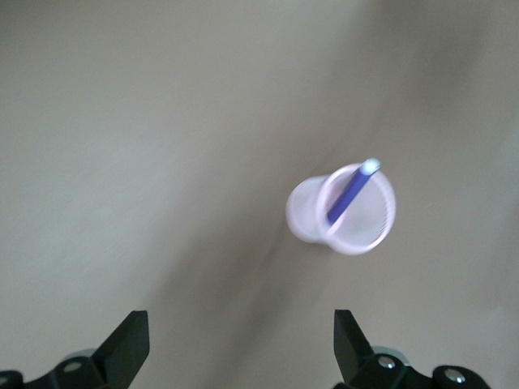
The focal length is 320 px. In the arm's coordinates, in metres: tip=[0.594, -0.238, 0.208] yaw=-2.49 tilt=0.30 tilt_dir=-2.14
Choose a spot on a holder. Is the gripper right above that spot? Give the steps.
Holder: at (341, 211)
Spot straight below the gripper: (203, 253)
Offset right in the image ≈ 0.148 m
Offset up in the image ≈ 0.048 m
Image right, in the arm's axes = (cos(yaw), sin(yaw)) = (cos(-2.49), sin(-2.49)) = (-0.795, -0.606)
Image up, in the arm's axes = (-sin(yaw), cos(yaw)) = (0.606, -0.795)
Move = offset right × image right + offset up × image up = 0.148 × (-0.795, -0.606) + 0.048 × (0.606, -0.795) = (-0.089, -0.128) m
Target = tip + move = (0.594, -0.238) + (-0.089, -0.128) = (0.505, -0.366) m
Length of the move = √((-0.089)² + (-0.128)²) = 0.156 m
Lined up (within 0.02 m)? 0.156 ≥ 0.02, so no
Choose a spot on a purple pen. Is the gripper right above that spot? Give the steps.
Purple pen: at (349, 197)
Spot straight below the gripper: (203, 253)
Offset right in the image ≈ 0.148 m
Offset up in the image ≈ 0.063 m
Image right, in the arm's axes = (cos(yaw), sin(yaw)) = (cos(-2.49), sin(-2.49)) = (-0.795, -0.606)
Image up, in the arm's axes = (-sin(yaw), cos(yaw)) = (0.606, -0.795)
Move = offset right × image right + offset up × image up = 0.148 × (-0.795, -0.606) + 0.063 × (0.606, -0.795) = (-0.079, -0.140) m
Target = tip + move = (0.594, -0.238) + (-0.079, -0.140) = (0.515, -0.378) m
Length of the move = √((-0.079)² + (-0.140)²) = 0.161 m
Lined up (within 0.02 m)? 0.161 ≥ 0.02, so no
